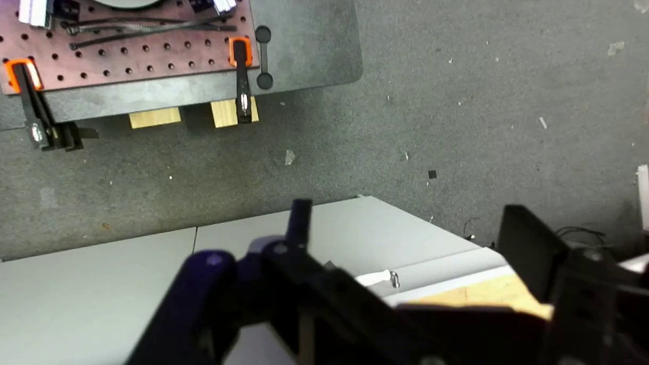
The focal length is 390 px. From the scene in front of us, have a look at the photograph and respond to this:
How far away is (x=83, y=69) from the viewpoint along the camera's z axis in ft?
1.580

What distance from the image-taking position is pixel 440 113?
1511 millimetres

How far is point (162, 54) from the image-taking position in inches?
19.90

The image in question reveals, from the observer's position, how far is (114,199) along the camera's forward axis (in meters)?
1.232

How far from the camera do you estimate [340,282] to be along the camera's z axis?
96mm

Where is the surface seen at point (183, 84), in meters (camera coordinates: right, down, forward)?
(-0.185, -0.128, 0.518)

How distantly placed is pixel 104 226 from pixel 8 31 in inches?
35.32

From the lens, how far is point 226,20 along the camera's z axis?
20.57 inches

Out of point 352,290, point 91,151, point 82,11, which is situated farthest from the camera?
point 91,151

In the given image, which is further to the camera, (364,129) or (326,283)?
(364,129)

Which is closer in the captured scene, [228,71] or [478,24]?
[228,71]

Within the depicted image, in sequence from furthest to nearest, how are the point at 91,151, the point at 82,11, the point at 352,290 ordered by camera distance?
the point at 91,151, the point at 82,11, the point at 352,290

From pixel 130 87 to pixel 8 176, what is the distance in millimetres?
942

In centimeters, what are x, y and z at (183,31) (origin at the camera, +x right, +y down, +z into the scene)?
(-18.2, -19.5, 51.0)

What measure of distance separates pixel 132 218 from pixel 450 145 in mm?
1168

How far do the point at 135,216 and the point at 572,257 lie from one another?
4.348ft

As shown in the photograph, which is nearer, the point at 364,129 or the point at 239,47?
the point at 239,47

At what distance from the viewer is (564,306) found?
0.286 ft

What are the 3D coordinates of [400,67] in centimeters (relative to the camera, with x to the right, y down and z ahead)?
(27.8, -42.2, 144.3)

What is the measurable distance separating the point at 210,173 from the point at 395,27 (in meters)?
0.836

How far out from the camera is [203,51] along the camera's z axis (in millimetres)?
519

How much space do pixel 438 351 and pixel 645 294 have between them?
3.08 inches

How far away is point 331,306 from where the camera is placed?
0.086 m
